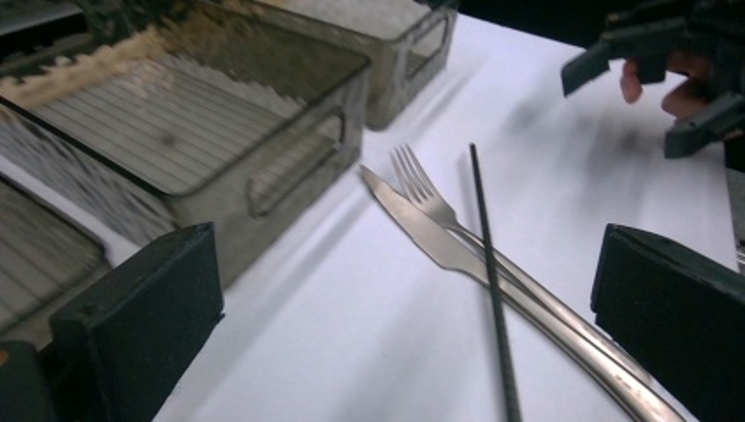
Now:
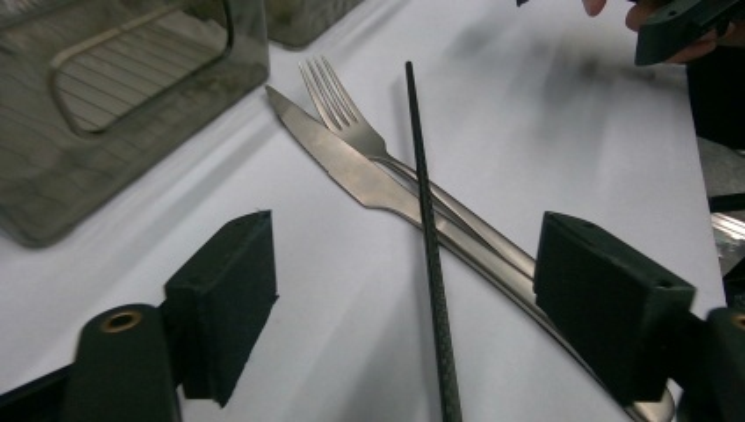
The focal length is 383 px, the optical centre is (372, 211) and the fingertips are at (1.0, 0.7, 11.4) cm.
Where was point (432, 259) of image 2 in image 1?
[497, 313]
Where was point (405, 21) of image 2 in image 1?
[465, 100]
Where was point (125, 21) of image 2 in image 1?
[292, 141]
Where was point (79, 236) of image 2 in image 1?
[241, 285]
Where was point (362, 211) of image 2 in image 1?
[441, 272]
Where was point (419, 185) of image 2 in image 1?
[484, 252]
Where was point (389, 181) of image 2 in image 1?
[460, 248]
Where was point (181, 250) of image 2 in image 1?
[312, 298]
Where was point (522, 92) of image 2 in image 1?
[569, 165]
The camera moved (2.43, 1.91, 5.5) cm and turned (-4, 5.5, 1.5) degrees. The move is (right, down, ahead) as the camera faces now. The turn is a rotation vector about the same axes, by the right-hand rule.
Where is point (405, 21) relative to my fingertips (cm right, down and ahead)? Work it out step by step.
Same point in image 1: (465, 100)
Lens distortion: small
Corrected for the turn = (465, 100) rotated by (4, -5.5, -1.5) degrees = (425, 71)
Disparity in y = 71 − 21 = 50 px
Pixels from centre = 71 − 211 = -140 px
Depth = (focal length × move down − pixels from centre × move ahead) / disparity = (383 × 1.91 − (-140) × 5.5) / 50 = (731.53 − (-770)) / 50 = 1501.53 / 50 = 30.0 cm
Right of the camera = (x − centre x) × depth / focal length = (405 − 372) × 30.0 / 383 = 2.6 cm
Down from the camera = (y − centre y) × depth / focal length = (21 − 211) × 30.0 / 383 = -14.9 cm
Offset = (right, down, depth) − fingertips = (2.6, -14.9, 30.0) − (1.0, 0.7, 11.4) = (1.6, -15.6, 18.6) cm
Would closing now pinch that exact spot? no
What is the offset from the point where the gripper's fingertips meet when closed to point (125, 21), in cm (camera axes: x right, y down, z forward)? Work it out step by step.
Same point in image 1: (292, 141)
Lens distortion: small
Corrected for the turn = (292, 141) rotated by (4, -5.5, -1.5) degrees = (249, 113)
Disparity in x = 249 − 125 = 124 px
Pixels from centre = 249 − 372 = -123 px
Depth = (focal length × move right − pixels from centre × move ahead) / disparity = (383 × 2.43 − (-123) × 5.5) / 124 = (930.69 − (-676.5)) / 124 = 1607.19 / 124 = 13.0 cm
Right of the camera = (x − centre x) × depth / focal length = (125 − 372) × 13.0 / 383 = -8.4 cm
Down from the camera = (y − centre y) × depth / focal length = (21 − 211) × 13.0 / 383 = -6.4 cm
Offset = (right, down, depth) − fingertips = (-8.4, -6.4, 13.0) − (1.0, 0.7, 11.4) = (-9.4, -7.1, 1.6) cm
Would closing now pinch that exact spot? no
